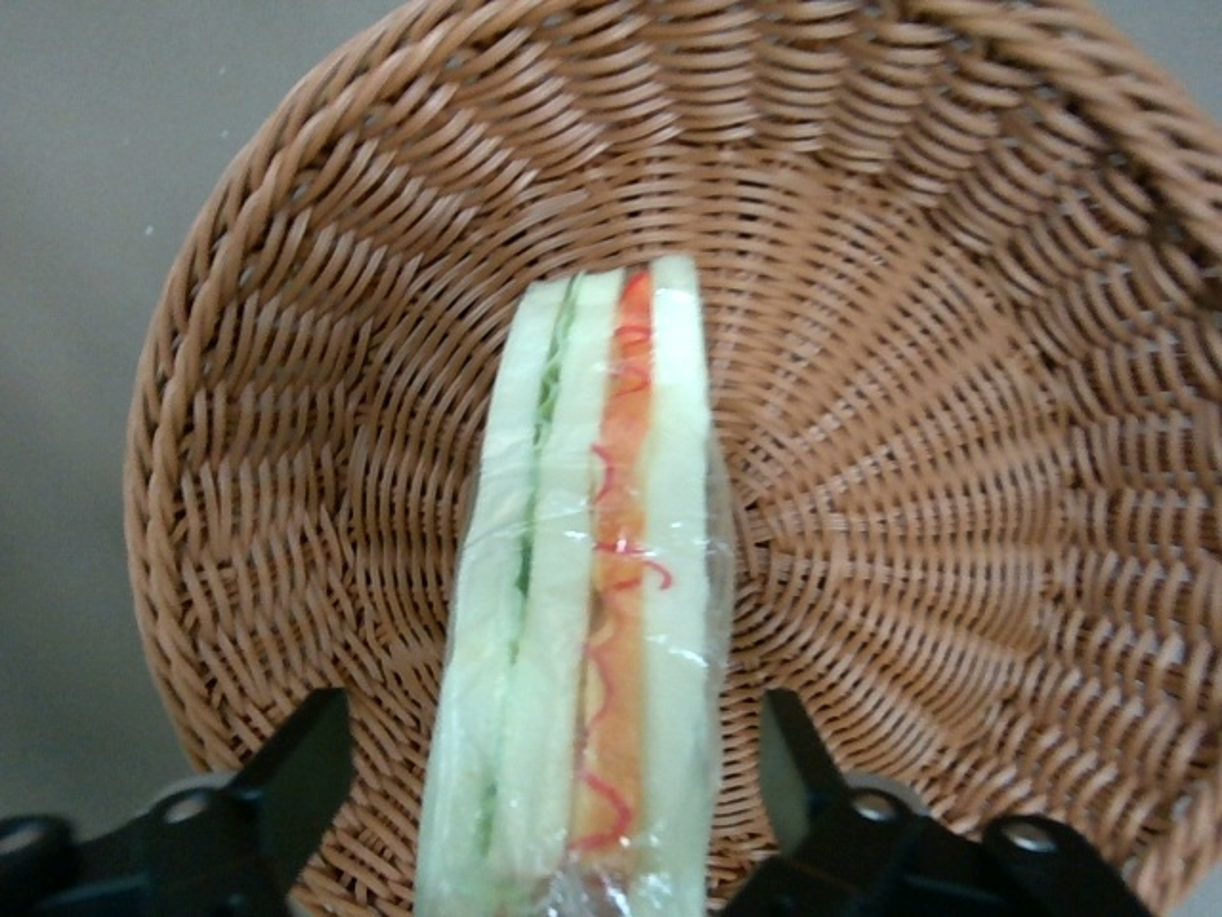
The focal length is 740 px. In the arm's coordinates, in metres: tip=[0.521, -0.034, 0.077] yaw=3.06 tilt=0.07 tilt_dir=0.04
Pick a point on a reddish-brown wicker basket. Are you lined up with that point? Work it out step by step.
Reddish-brown wicker basket: pixel (944, 209)
Going straight down, the gripper lands at: (561, 705)
Error right in the image ~ 0.096 m
Error up in the image ~ 0.112 m
Image right, in the arm's axes = (cos(yaw), sin(yaw)) = (cos(3.06), sin(3.06)) = (-0.997, 0.082)
Image up, in the arm's axes = (-sin(yaw), cos(yaw)) = (-0.082, -0.997)
Move = error right * image right + error up * image up = 0.096 * (-0.997, 0.082) + 0.112 * (-0.082, -0.997) = (-0.105, -0.104) m
Target = tip + move = (0.521, -0.034) + (-0.105, -0.104) = (0.416, -0.138) m
Length of the move = sqrt((-0.105)**2 + (-0.104)**2) = 0.148 m
Lined up (within 0.02 m)? 0.148 >= 0.02, so no
